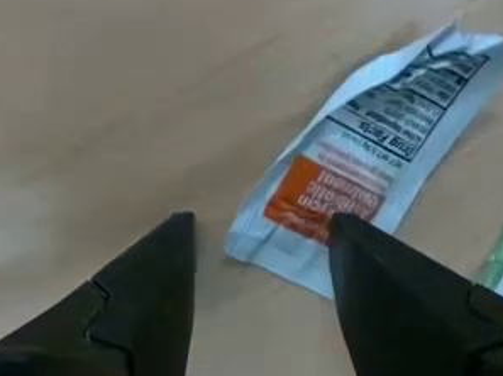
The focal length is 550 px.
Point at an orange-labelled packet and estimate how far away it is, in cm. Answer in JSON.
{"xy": [363, 161], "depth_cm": 11.1}
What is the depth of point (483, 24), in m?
0.108
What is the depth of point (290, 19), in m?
0.104
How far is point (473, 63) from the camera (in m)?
0.106
